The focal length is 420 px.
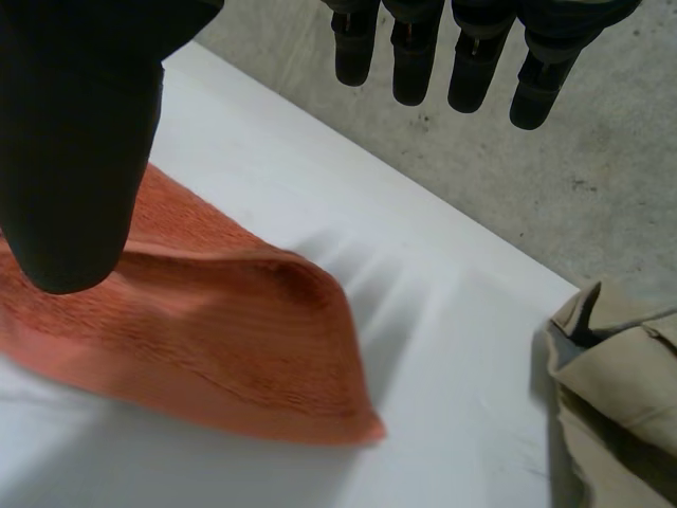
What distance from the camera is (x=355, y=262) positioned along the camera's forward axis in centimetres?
29.5

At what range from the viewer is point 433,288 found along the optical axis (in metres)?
0.315

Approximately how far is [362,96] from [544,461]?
1.568ft

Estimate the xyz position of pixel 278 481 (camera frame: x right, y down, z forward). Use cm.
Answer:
(-1.9, 7.7, 13.8)

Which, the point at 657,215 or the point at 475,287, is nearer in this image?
the point at 475,287

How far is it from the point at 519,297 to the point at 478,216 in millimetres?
195

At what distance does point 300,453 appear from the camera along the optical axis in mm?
149

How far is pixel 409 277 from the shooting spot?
311 millimetres

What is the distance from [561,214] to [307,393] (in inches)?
18.36

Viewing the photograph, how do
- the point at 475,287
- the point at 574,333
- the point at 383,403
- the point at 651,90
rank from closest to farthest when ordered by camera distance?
the point at 383,403
the point at 574,333
the point at 475,287
the point at 651,90

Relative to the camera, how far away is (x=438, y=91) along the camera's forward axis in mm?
524

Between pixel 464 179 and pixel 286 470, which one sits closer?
pixel 286 470

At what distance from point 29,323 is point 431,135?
49.9cm

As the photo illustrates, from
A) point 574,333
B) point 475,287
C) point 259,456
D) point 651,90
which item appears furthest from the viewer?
point 651,90

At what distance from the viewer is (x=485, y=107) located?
0.509 metres

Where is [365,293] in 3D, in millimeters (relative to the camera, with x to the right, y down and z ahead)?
(19, 27, 266)

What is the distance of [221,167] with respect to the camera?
316mm

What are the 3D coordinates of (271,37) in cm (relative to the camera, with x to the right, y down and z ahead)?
(-9.0, -30.1, 58.5)

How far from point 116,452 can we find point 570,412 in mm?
228

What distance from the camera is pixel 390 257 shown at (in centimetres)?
32.7

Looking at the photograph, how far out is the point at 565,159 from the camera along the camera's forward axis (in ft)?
1.623

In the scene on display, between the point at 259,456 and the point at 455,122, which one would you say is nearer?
the point at 259,456

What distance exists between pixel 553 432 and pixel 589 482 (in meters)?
0.044
